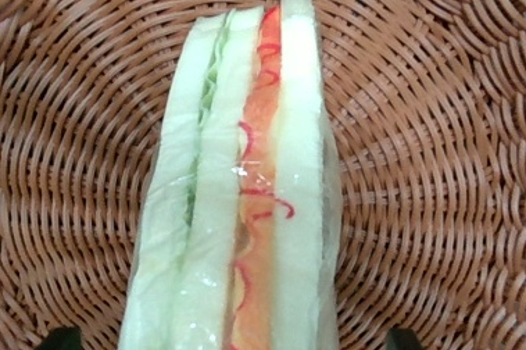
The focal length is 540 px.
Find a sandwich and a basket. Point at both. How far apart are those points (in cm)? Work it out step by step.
Sandwich: pixel (242, 271), depth ≈ 13.2 cm
Basket: pixel (497, 131), depth ≈ 21.9 cm
Difference across the image ≈ 10.6 cm
Depth difference = 21.9 - 13.2 = 8.7 cm
Total distance = sqrt(difference across the image^2 + depth difference^2) = sqrt(10.6^2 + 8.7^2) = 13.7 cm
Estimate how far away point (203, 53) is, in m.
0.17
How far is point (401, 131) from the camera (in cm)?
21.8
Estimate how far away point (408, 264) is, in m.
0.23
